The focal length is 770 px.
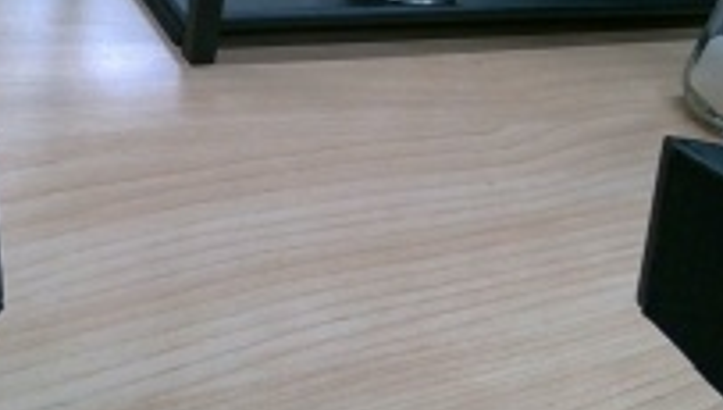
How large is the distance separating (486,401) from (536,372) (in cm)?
1.8

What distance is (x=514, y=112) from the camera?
0.306 meters

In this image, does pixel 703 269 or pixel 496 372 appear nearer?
pixel 703 269

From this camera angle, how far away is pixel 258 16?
283mm

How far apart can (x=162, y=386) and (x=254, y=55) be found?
0.535 ft

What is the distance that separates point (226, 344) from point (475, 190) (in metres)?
0.109

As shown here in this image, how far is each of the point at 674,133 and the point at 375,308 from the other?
0.601 ft

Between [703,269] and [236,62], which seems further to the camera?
[236,62]

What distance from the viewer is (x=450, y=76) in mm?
321

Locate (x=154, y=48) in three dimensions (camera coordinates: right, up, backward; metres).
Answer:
(-0.078, 0.059, -0.279)

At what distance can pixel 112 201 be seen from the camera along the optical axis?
20.4 centimetres

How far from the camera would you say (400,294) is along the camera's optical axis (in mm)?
206

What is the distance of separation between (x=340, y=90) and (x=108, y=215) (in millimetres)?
115

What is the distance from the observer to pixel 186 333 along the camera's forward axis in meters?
0.175

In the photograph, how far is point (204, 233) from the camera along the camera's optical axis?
0.204 metres

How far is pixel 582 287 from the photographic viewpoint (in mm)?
228

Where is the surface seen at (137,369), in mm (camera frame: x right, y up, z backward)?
(-48, -35, -164)

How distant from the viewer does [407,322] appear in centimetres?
19.8

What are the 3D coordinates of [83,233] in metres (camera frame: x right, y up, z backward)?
(-0.071, -0.008, -0.191)

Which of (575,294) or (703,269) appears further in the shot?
(575,294)

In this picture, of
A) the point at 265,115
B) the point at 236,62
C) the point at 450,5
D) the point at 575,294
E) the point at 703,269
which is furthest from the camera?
the point at 450,5

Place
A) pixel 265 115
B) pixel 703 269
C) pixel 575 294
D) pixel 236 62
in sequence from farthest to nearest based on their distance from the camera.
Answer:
pixel 236 62 → pixel 265 115 → pixel 575 294 → pixel 703 269

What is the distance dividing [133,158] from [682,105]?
24.2 cm
